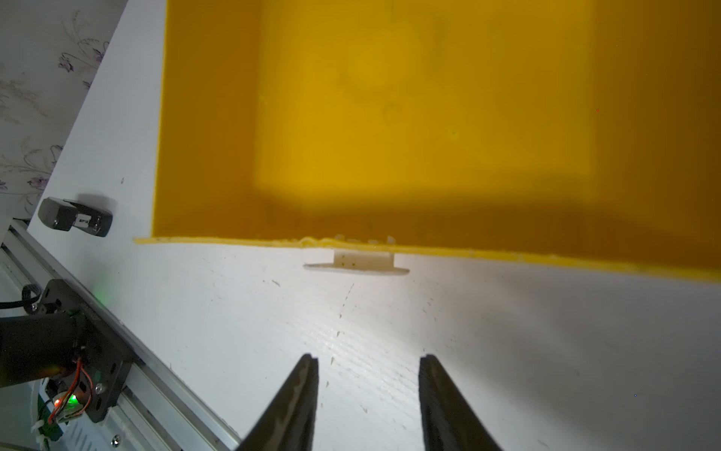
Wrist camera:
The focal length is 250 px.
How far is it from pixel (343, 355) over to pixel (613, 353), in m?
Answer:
Close to 0.161 metres.
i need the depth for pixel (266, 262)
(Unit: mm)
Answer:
228 millimetres, roughly.
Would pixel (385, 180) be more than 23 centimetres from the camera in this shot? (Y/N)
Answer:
N
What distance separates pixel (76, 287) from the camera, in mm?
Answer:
Around 325 millimetres.
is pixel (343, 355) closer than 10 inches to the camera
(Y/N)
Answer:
Y
